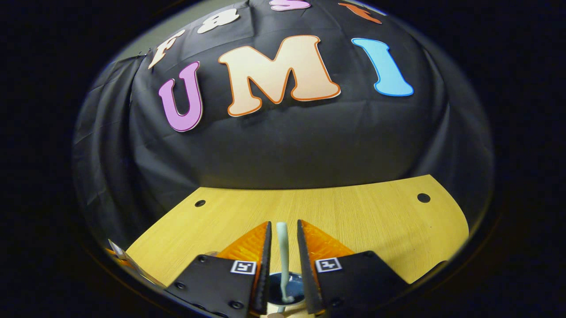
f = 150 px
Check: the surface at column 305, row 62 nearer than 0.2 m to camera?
No.
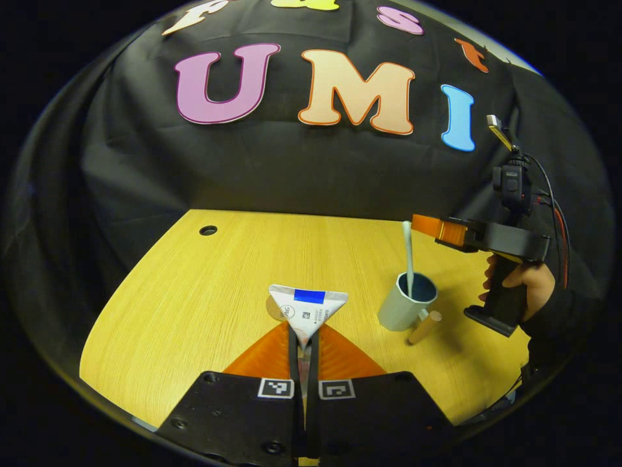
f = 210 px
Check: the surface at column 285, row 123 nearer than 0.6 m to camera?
Yes.
